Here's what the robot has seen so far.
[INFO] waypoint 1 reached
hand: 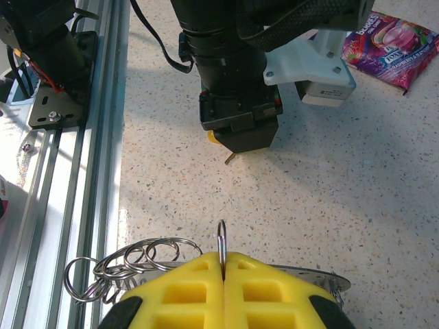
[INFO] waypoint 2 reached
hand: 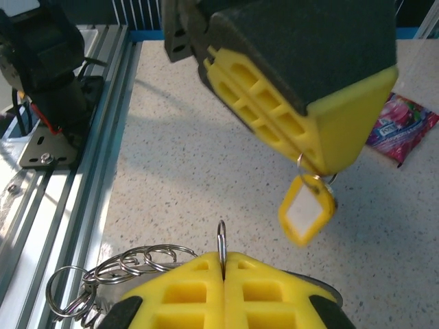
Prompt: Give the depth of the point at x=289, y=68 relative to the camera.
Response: 7.4cm.

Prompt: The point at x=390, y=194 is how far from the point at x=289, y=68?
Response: 32.8cm.

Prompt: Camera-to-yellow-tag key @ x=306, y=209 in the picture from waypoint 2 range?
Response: 11.2cm.

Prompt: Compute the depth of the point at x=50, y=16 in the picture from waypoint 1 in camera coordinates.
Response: 30.0cm.

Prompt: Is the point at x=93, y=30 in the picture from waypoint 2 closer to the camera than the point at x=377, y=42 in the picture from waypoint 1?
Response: No.

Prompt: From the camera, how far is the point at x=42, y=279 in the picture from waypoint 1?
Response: 24.7cm.

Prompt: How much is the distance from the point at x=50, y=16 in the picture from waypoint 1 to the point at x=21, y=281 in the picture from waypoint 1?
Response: 28.2cm.

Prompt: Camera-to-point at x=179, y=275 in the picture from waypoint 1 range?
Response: 7.3cm.

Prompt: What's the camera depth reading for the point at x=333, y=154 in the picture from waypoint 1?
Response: 31.1cm.

